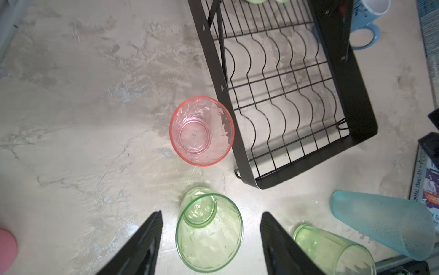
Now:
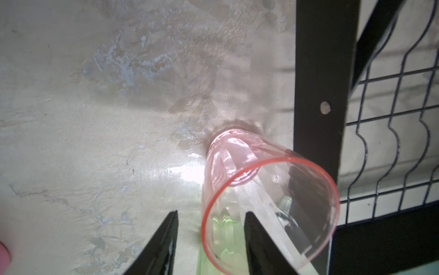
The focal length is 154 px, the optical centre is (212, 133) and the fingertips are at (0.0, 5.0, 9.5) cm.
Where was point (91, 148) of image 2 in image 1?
[100, 141]
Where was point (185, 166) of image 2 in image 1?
[163, 147]
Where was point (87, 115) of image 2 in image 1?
[101, 120]
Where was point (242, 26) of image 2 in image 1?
[185, 69]
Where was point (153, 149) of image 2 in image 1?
[142, 138]
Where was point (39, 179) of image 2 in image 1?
[60, 169]
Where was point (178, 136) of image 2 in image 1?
[157, 127]
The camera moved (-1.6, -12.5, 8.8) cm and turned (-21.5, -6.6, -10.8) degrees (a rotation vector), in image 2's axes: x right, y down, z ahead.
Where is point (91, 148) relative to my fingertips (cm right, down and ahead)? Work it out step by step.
Match in image 1: (100, 141)
Lens distortion: small
With the camera's turn undone = (100, 141) rotated by (21.5, 6.6, 10.8) degrees = (124, 63)
Disparity in y = 63 - 148 = -85 px
Pixels from centre = 63 - 133 = -70 px
Depth = (focal length · move down - pixels from centre · move ahead) / disparity = (154 · (-12.5) - (-70) · 8.8) / (-85) = (-1925 - (-616)) / (-85) = -1309 / (-85) = 15.4 cm
Right of the camera = (x - centre x) · depth / focal length = (91 - 212) · 15.4 / 154 = -12.1 cm
Down from the camera = (y - centre y) · depth / focal length = (148 - 133) · 15.4 / 154 = 1.5 cm
From the fingertips = (right, down, depth) - fingertips = (-12.1, 1.5, 15.4) - (0.0, 5.0, 9.5) = (-12.1, -3.5, 5.9) cm
Would the fingertips close on that exact spot? no
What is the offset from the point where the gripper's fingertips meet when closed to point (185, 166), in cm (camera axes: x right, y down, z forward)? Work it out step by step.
Match in image 1: (163, 147)
Lens distortion: small
With the camera's turn undone = (163, 147) rotated by (21.5, 6.6, 10.8) degrees = (184, 81)
Disparity in y = 81 - 166 = -85 px
Pixels from centre = 81 - 133 = -52 px
Depth = (focal length · move down - pixels from centre · move ahead) / disparity = (154 · (-12.5) - (-52) · 8.8) / (-85) = (-1925 - (-457.6)) / (-85) = -1467.4 / (-85) = 17.3 cm
Right of the camera ≈ -3.0 cm
Down from the camera ≈ 3.5 cm
From the fingertips = (right, down, depth) - fingertips = (-3.0, 3.5, 17.3) - (0.0, 5.0, 9.5) = (-3.0, -1.5, 7.8) cm
Would the fingertips close on that exact spot? no
